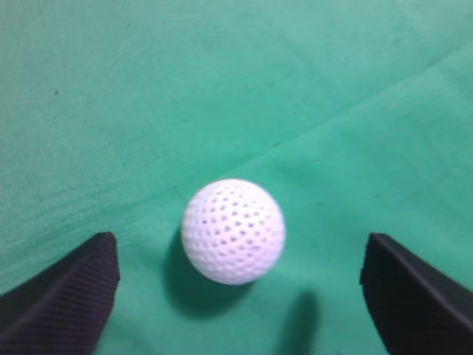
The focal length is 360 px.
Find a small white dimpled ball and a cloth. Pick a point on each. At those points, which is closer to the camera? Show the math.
Small white dimpled ball: at (233, 225), depth: about 12.6 cm
Cloth: at (334, 103), depth: about 17.0 cm
Depths: 12.6 < 17.0
Answer: small white dimpled ball
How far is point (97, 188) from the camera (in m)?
0.167
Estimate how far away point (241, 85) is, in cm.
16.9
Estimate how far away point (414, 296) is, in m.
0.083
